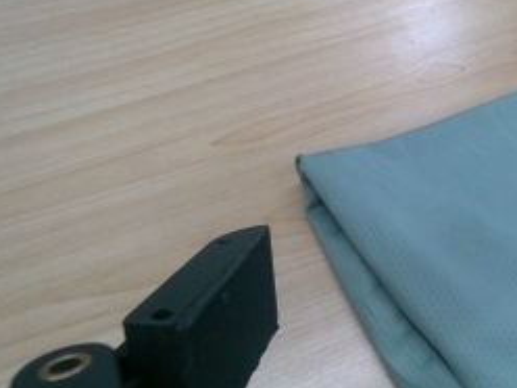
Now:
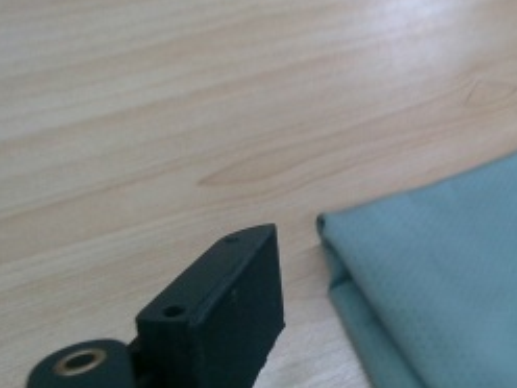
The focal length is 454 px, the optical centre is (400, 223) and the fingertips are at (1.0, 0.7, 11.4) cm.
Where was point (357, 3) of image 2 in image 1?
[336, 9]
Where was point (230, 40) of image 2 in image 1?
[235, 42]
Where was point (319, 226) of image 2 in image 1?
[297, 164]
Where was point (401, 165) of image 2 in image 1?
[366, 126]
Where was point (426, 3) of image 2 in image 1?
[393, 6]
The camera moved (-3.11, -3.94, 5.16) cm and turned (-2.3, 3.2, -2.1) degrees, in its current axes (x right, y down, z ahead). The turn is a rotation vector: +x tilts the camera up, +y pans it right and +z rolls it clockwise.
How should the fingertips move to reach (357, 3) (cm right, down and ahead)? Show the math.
In image 1: (336, 9)
Lens distortion: small
Corrected for the turn = (336, 9) rotated by (2.3, -3.2, 2.1) degrees = (317, -19)
Shift in x = 317 - 357 = -40 px
Pixels from centre = 317 - 400 = -83 px
Depth = (focal length · move right - pixels from centre · move ahead) / shift = (454 · (-3.11) - (-83) · 5.16) / (-40) = (-1411.94 - (-428.28)) / (-40) = -983.66 / (-40) = 24.6 cm
Right of the camera = (x - centre x) · depth / focal length = (357 - 400) · 24.6 / 454 = -2.3 cm
Down from the camera = (y - centre y) · depth / focal length = (3 - 223) · 24.6 / 454 = -11.9 cm
From the fingertips = (right, down, depth) - fingertips = (-2.3, -11.9, 24.6) - (1.0, 0.7, 11.4) = (-3.3, -12.6, 13.2) cm
Would closing now pinch that exact spot? no
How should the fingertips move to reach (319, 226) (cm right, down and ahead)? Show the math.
In image 1: (297, 164)
Lens distortion: small
Corrected for the turn = (297, 164) rotated by (2.3, -3.2, 2.1) degrees = (272, 140)
Shift in y = 140 - 226 = -86 px
Pixels from centre = 140 - 223 = -83 px
Depth = (focal length · move down - pixels from centre · move ahead) / shift = (454 · (-3.94) - (-83) · 5.16) / (-86) = (-1788.76 - (-428.28)) / (-86) = -1360.48 / (-86) = 15.8 cm
Right of the camera = (x - centre x) · depth / focal length = (319 - 400) · 15.8 / 454 = -2.8 cm
Down from the camera = (y - centre y) · depth / focal length = (226 - 223) · 15.8 / 454 = 0.1 cm
From the fingertips = (right, down, depth) - fingertips = (-2.8, 0.1, 15.8) - (1.0, 0.7, 11.4) = (-3.8, -0.6, 4.4) cm
Would closing now pinch that exact spot? no
